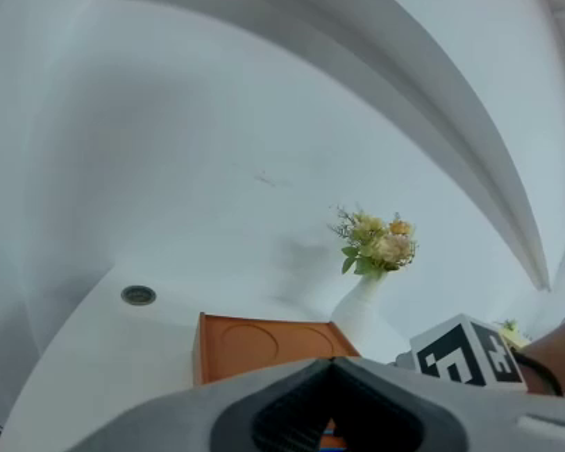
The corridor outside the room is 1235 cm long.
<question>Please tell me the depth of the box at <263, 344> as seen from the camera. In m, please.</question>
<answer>~0.281 m.</answer>
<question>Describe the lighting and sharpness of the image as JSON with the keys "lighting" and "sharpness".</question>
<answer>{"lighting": "bright", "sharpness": "slightly soft"}</answer>
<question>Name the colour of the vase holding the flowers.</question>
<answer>White</answer>
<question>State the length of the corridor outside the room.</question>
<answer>1235 cm</answer>
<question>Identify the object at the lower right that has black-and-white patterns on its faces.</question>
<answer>It is a white cube with black square marker patterns on it.</answer>
